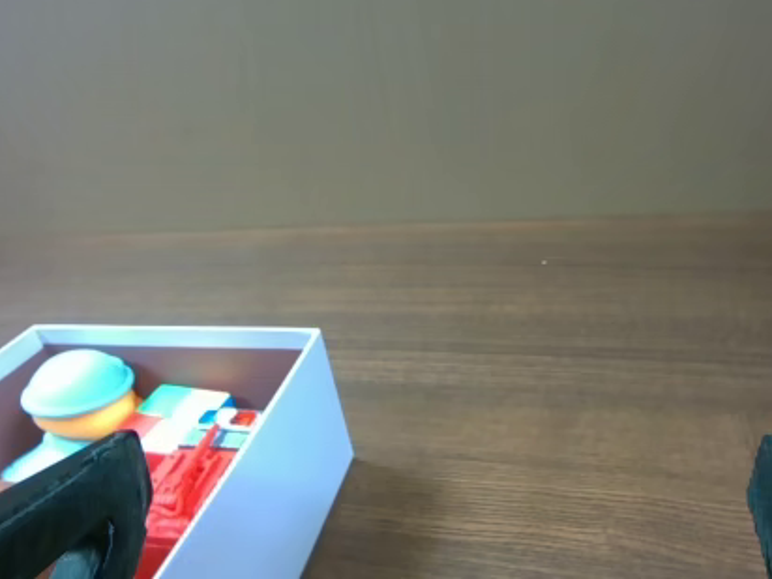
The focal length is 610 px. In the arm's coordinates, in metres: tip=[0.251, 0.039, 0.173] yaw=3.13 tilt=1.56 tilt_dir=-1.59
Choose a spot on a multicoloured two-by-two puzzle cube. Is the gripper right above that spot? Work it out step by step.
Multicoloured two-by-two puzzle cube: pixel (201, 446)
Spot straight below the gripper: below the image
Gap right in the image: about -0.132 m
Gap up in the image: about 0.139 m
Image right, in the arm's axes = (cos(yaw), sin(yaw)) = (cos(3.13), sin(3.13)) = (-1.000, 0.012)
Image up, in the arm's axes = (-sin(yaw), cos(yaw)) = (-0.012, -1.000)
Move = gap right * image right + gap up * image up = -0.132 * (-1.000, 0.012) + 0.139 * (-0.012, -1.000) = (0.130, -0.141) m
New position = tip + move = (0.251, 0.039) + (0.130, -0.141) = (0.381, -0.102) m
Length of the move = sqrt(0.130^2 + (-0.141)^2) = 0.192 m
Lined up (within 0.02 m)? 0.192 >= 0.02, so no
